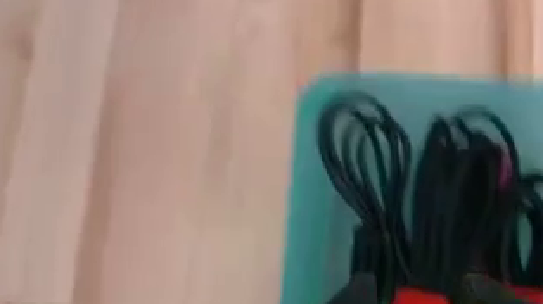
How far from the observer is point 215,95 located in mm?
319

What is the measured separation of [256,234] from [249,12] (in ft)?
0.410

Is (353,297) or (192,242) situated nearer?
(353,297)

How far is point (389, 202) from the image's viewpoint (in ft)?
0.794

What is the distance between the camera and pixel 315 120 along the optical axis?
0.298 metres

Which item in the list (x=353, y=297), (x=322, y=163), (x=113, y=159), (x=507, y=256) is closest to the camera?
(x=353, y=297)

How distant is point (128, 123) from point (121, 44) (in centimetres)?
4.8

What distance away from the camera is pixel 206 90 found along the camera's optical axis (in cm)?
32.1

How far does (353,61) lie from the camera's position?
0.303 metres

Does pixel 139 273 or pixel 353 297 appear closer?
pixel 353 297

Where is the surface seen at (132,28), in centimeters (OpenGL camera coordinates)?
(-7.6, 6.9, -34.2)

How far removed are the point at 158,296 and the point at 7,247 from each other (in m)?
0.090

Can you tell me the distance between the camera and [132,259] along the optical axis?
304mm

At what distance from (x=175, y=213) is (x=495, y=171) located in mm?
166

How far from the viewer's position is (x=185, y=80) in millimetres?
325

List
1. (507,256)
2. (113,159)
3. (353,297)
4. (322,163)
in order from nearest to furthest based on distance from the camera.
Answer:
(353,297) < (507,256) < (322,163) < (113,159)

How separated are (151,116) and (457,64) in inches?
6.65

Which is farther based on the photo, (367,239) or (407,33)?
(407,33)

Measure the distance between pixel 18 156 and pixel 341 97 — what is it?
18.3 cm

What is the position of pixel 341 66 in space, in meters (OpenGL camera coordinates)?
(0.039, 0.046, -0.304)

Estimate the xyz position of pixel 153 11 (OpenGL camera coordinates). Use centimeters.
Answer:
(-6.5, 7.9, -34.1)

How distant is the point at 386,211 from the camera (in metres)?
0.241

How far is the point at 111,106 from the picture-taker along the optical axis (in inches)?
13.08
